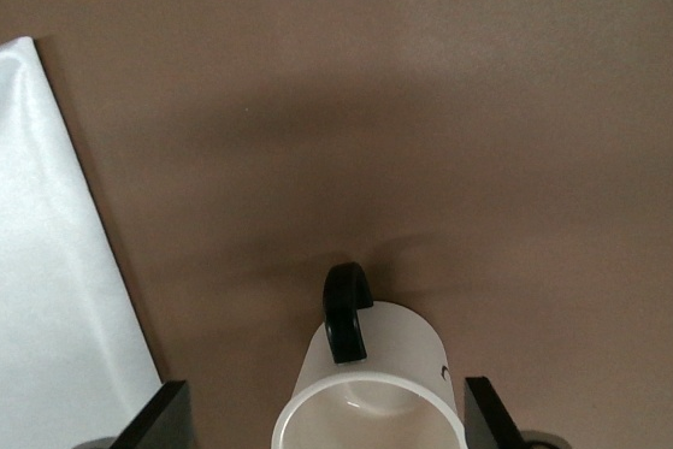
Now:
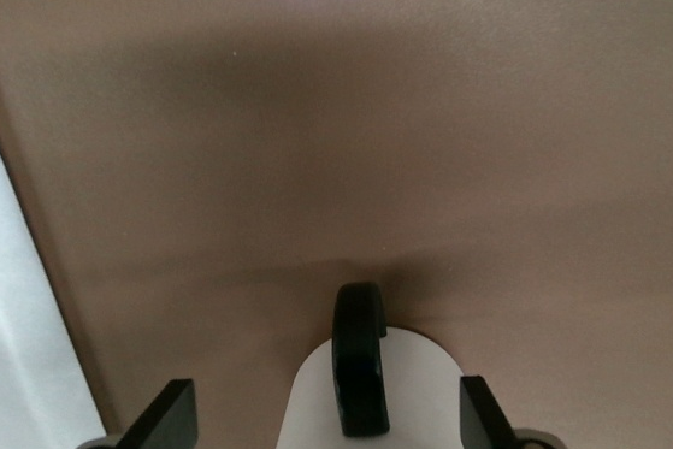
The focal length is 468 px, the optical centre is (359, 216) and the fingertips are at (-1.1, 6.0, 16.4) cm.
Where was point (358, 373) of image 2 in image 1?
[341, 317]
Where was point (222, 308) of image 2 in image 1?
[249, 296]
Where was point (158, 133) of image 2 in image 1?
[197, 170]
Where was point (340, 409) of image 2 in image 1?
[332, 350]
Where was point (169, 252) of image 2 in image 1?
[209, 257]
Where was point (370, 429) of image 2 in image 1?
[353, 355]
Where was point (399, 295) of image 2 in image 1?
[383, 275]
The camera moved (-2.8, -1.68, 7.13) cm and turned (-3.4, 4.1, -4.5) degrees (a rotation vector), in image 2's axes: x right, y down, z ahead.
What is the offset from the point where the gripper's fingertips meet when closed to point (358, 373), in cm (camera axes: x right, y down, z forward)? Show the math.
In image 1: (341, 317)
Lens distortion: small
With the camera's turn undone = (341, 317) rotated by (3.4, -4.1, 4.5) degrees = (301, 286)
Parallax in y = 286 − 373 = -87 px
Pixels from centre = 286 − 216 = 70 px
Depth = (focal length × move down − pixels from centre × move ahead) ÷ parallax = (468 × (-1.68) − 70 × 7.13) ÷ (-87) = (-786.24 − 499.1) ÷ (-87) = -1285.34 ÷ (-87) = 14.8 cm
Right of the camera = (x − centre x) × depth ÷ focal length = (358 − 359) × 14.8 ÷ 468 = 0.0 cm
Down from the camera = (y − centre y) × depth ÷ focal length = (373 − 216) × 14.8 ÷ 468 = 5.0 cm
Offset = (right, down, depth) − fingertips = (0.0, 5.0, 14.8) − (-1.1, 6.0, 16.4) = (1.1, -1.0, -1.6) cm
Between the fingers? maybe
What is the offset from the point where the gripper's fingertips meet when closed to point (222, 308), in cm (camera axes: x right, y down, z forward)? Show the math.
In image 1: (249, 296)
Lens distortion: small
With the camera's turn undone = (249, 296) rotated by (3.4, -4.1, 4.5) degrees = (209, 259)
Parallax in y = 259 − 308 = -49 px
Pixels from centre = 259 − 216 = 43 px
Depth = (focal length × move down − pixels from centre × move ahead) ÷ parallax = (468 × (-1.68) − 43 × 7.13) ÷ (-49) = (-786.24 − 306.59) ÷ (-49) = -1092.83 ÷ (-49) = 22.3 cm
Right of the camera = (x − centre x) × depth ÷ focal length = (222 − 359) × 22.3 ÷ 468 = -6.5 cm
Down from the camera = (y − centre y) × depth ÷ focal length = (308 − 216) × 22.3 ÷ 468 = 4.4 cm
Offset = (right, down, depth) − fingertips = (-6.5, 4.4, 22.3) − (-1.1, 6.0, 16.4) = (-5.4, -1.6, 5.9) cm
Between the fingers? no
